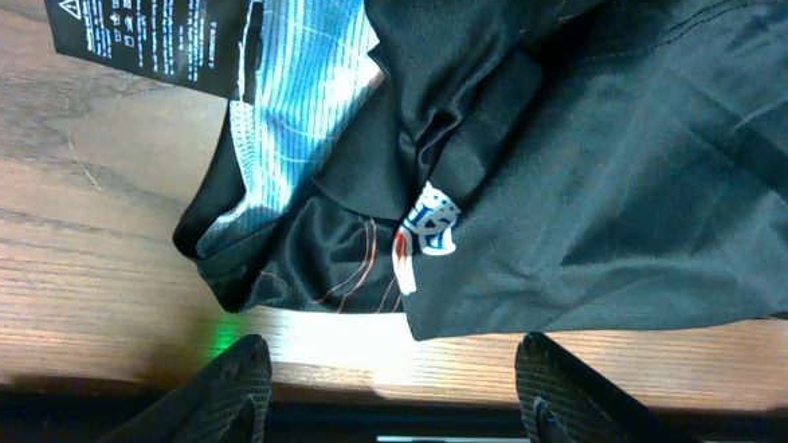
Q: Where should a robot be, right or left of the black fabric near [610, 128], to push it away from the side edge of the picture it's nearest?
(A) left (B) right
A: B
Q: Nudging the black fabric near [610, 128] so it sits nearer the image's vertical centre line means moving it which way, right or left?
(A) left (B) right
A: A
